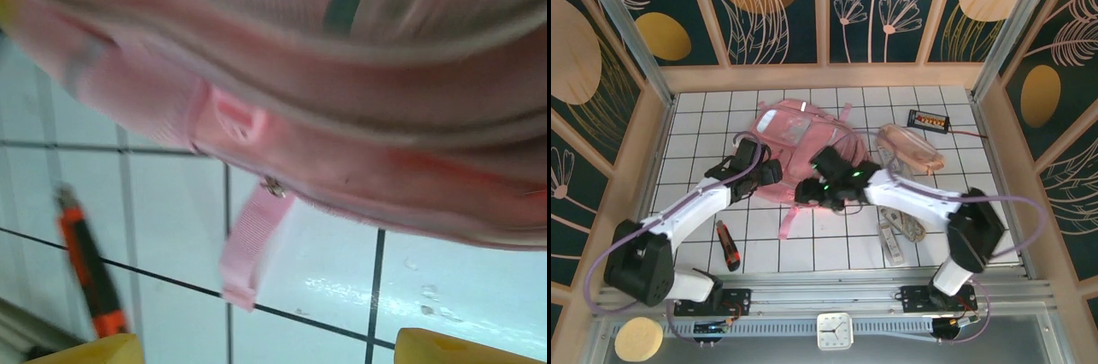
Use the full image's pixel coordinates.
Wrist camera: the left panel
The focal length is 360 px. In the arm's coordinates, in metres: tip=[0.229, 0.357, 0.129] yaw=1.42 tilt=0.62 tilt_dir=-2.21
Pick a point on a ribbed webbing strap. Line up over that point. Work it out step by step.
Ribbed webbing strap: at (250, 245)
Spot straight below the gripper: (380, 248)
Gap right in the picture ≈ -0.082 m
Gap up in the picture ≈ -0.007 m
Picture right, in the arm's axes = (cos(yaw), sin(yaw)) = (cos(1.42), sin(1.42)) = (0.150, 0.989)
Picture up, in the arm's axes = (-sin(yaw), cos(yaw)) = (-0.989, 0.150)
Move = gap right · picture right + gap up · picture up = -0.082 · (0.150, 0.989) + (-0.007) · (-0.989, 0.150) = (-0.005, -0.082) m
Target = tip + move = (0.229, 0.357) + (-0.005, -0.082) = (0.224, 0.275) m
Length of the move = √((-0.005)² + (-0.082)²) = 0.082 m
Lined up to begin with (within 0.02 m)? 0.082 ≥ 0.02, so no
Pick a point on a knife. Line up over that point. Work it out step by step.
Knife: at (88, 261)
Spot straight below the gripper: (380, 248)
Gap right in the picture ≈ -0.248 m
Gap up in the picture ≈ -0.040 m
Picture right, in the arm's axes = (cos(yaw), sin(yaw)) = (cos(1.42), sin(1.42)) = (0.150, 0.989)
Picture up, in the arm's axes = (-sin(yaw), cos(yaw)) = (-0.989, 0.150)
Move = gap right · picture right + gap up · picture up = -0.248 · (0.150, 0.989) + (-0.040) · (-0.989, 0.150) = (0.002, -0.251) m
Target = tip + move = (0.229, 0.357) + (0.002, -0.251) = (0.231, 0.106) m
Length of the move = √(0.002² + (-0.251)²) = 0.251 m
Lined up to begin with (within 0.02 m)? 0.251 ≥ 0.02, so no
